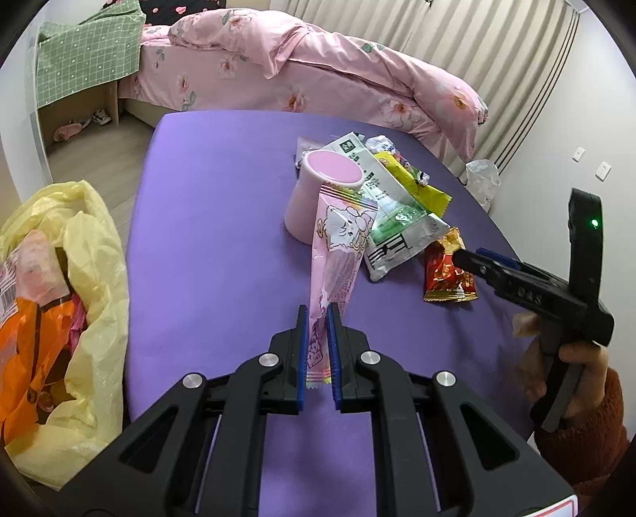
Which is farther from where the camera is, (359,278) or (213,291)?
(359,278)

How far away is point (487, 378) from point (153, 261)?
0.310 meters

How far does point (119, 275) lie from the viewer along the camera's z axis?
0.415 feet

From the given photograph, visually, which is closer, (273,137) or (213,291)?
(213,291)

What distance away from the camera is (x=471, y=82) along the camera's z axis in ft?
4.630

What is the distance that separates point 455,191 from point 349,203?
1.171 feet

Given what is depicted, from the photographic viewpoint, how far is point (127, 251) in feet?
0.498

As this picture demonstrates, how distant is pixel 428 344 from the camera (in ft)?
0.585

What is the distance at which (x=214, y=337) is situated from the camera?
138mm

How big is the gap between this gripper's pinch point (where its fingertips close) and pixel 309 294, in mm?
48

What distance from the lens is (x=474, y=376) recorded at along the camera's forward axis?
16.8cm

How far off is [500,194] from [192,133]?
2306 mm

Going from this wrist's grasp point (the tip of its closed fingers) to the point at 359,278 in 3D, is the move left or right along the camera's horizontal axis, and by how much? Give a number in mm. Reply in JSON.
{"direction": "right", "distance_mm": 36}

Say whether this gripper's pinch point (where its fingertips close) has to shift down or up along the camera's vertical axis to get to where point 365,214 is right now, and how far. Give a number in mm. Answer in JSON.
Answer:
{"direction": "up", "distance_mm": 58}

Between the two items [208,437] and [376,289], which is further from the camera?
[376,289]

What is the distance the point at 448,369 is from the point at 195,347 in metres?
0.194

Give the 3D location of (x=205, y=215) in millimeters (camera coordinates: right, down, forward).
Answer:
(-96, -33, 195)

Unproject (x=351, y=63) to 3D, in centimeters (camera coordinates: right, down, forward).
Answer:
(9.3, -49.2, 48.3)

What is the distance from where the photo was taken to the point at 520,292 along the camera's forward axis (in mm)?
129

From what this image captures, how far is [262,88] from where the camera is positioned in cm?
62.9

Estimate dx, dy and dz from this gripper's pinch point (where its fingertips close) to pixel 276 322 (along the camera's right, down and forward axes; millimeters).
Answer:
(-26, 11, 27)

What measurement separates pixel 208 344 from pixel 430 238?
0.631 feet

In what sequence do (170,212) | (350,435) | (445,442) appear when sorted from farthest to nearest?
(170,212), (350,435), (445,442)

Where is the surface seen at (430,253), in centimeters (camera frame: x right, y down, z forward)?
(11.8, 0.0, 23.2)

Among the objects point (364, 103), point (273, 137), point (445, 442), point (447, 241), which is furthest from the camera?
point (364, 103)

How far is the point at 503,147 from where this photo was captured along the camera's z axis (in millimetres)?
1580

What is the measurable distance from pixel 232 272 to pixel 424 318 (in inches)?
6.43
